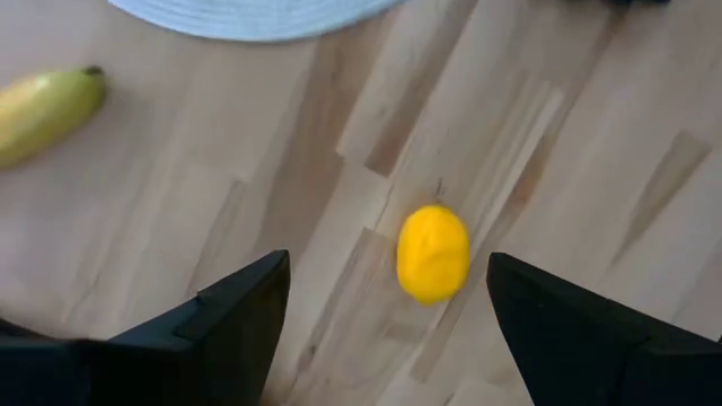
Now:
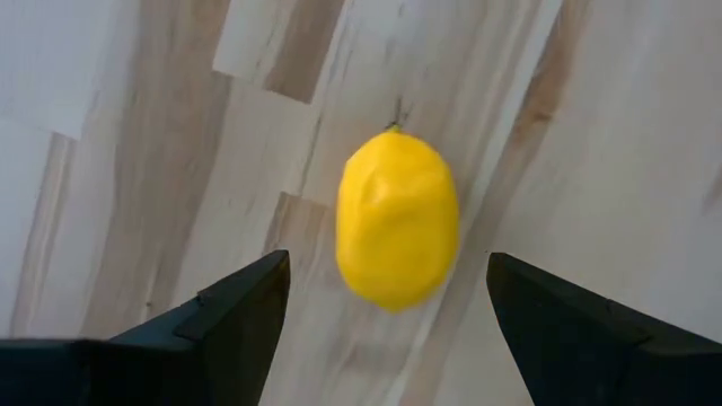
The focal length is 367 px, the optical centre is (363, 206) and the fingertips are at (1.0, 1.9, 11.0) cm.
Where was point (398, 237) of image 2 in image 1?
[437, 265]
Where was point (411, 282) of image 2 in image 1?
[441, 290]
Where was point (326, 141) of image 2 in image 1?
[395, 200]
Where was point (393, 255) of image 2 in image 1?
[434, 275]
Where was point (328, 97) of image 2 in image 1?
[399, 175]
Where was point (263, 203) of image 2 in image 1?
[352, 233]
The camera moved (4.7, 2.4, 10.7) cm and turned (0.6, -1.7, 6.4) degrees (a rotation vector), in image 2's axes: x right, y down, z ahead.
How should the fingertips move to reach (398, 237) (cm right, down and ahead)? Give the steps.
Match in image 1: (437, 265)
Lens distortion: small
With the camera's turn undone = (437, 265) rotated by (-0.6, 1.7, -6.4) degrees = (455, 260)
Shift in x = 455 - 398 = 57 px
Pixels from centre = 455 - 363 = 92 px
Depth = (focal length × move right - pixels from centre × move ahead) / shift = (367 × 4.7 - 92 × 10.7) / 57 = (1724.9 - 984.4) / 57 = 740.5 / 57 = 13.0 cm
Right of the camera = (x - centre x) × depth / focal length = (398 - 363) × 13.0 / 367 = 1.2 cm
Down from the camera = (y - centre y) × depth / focal length = (237 - 206) × 13.0 / 367 = 1.1 cm
From the fingertips = (right, down, depth) - fingertips = (1.2, 1.1, 13.0) - (1.0, 1.9, 11.0) = (0.2, -0.8, 2.0) cm
Between the fingers? no
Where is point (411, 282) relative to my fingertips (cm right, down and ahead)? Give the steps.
Match in image 1: (441, 290)
Lens distortion: small
With the camera's turn undone = (441, 290) rotated by (-0.6, 1.7, -6.4) degrees = (462, 285)
Shift in x = 462 - 411 = 51 px
Pixels from centre = 462 - 363 = 99 px
Depth = (focal length × move right - pixels from centre × move ahead) / shift = (367 × 4.7 - 99 × 10.7) / 51 = (1724.9 - 1059.3) / 51 = 665.6 / 51 = 13.1 cm
Right of the camera = (x - centre x) × depth / focal length = (411 - 363) × 13.1 / 367 = 1.7 cm
Down from the camera = (y - centre y) × depth / focal length = (282 - 206) × 13.1 / 367 = 2.7 cm
From the fingertips = (right, down, depth) - fingertips = (1.7, 2.7, 13.1) - (1.0, 1.9, 11.0) = (0.7, 0.8, 2.1) cm
Between the fingers? no
